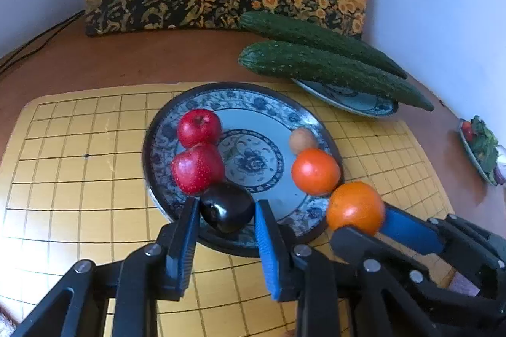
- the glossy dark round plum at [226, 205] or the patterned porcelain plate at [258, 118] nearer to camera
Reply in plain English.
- Of the two, the glossy dark round plum at [226, 205] and the patterned porcelain plate at [258, 118], the one nearest the camera is the glossy dark round plum.
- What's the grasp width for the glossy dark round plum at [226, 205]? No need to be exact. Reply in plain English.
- In reality, the glossy dark round plum at [226, 205] is 26 mm wide.
